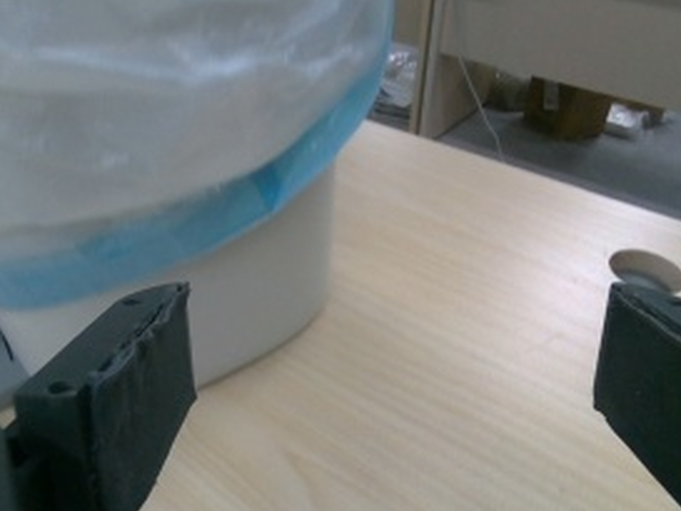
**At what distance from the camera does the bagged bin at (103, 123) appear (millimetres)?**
167 mm

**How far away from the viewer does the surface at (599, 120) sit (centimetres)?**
183.4 cm

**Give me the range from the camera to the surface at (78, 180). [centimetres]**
17.5 cm

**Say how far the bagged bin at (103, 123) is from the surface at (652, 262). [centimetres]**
37.0 cm

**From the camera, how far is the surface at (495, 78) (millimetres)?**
1999 mm

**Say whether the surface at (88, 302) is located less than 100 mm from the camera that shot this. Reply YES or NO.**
NO

